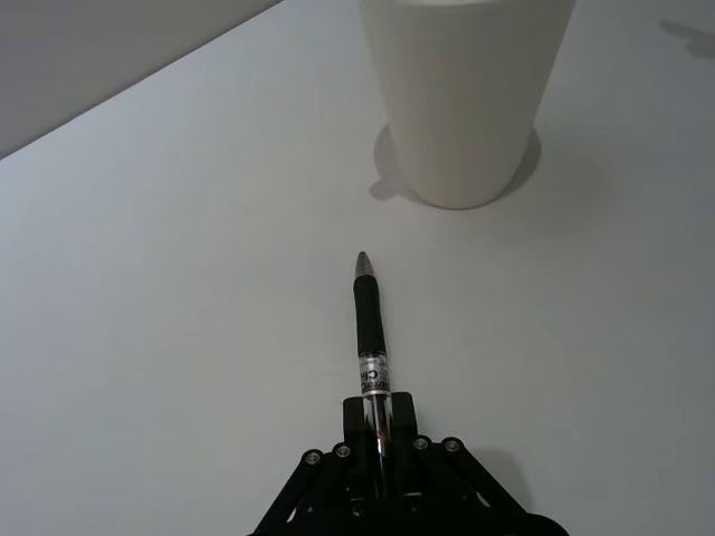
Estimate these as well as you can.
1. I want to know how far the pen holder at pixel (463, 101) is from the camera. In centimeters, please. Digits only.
17.5
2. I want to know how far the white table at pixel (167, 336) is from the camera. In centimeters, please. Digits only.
21.7
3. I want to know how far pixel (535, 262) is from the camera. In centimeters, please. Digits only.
22.2
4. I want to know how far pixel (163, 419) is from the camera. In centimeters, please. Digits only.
19.5
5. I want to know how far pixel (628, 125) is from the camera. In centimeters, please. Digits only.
26.4
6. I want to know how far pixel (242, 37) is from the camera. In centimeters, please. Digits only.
36.8
